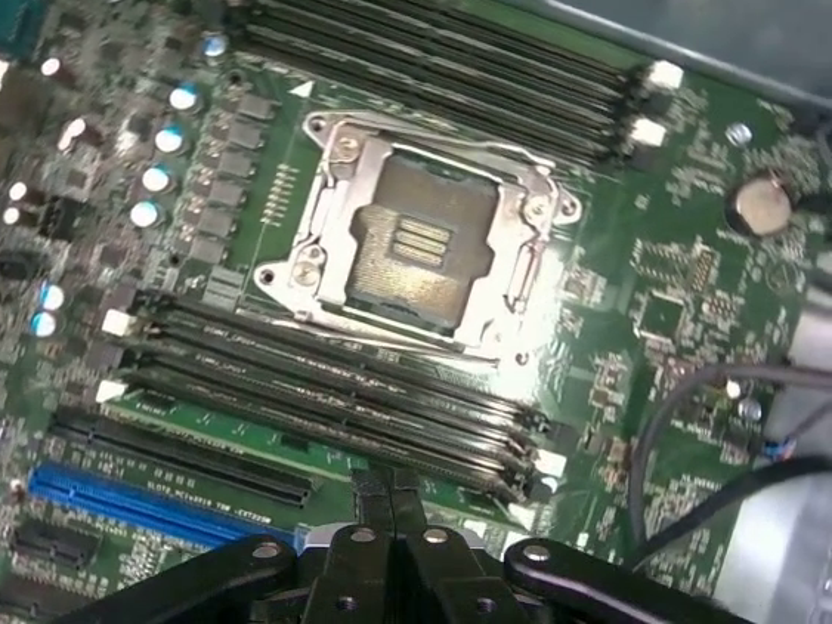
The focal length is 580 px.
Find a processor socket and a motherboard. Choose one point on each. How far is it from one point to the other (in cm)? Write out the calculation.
Processor socket: at (423, 235), depth ~ 20.3 cm
Motherboard: at (327, 213), depth ~ 19.8 cm
Gap in the image plane ~ 3.4 cm
Depth gap = 20.3 - 19.8 = 0.5 cm
Total distance = sqrt(gap in the image plane**2 + depth gap**2) = sqrt(3.4**2 + 0.5**2) = 3.4 cm
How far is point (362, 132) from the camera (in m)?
0.201
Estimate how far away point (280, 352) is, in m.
0.202
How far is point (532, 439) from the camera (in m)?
0.197
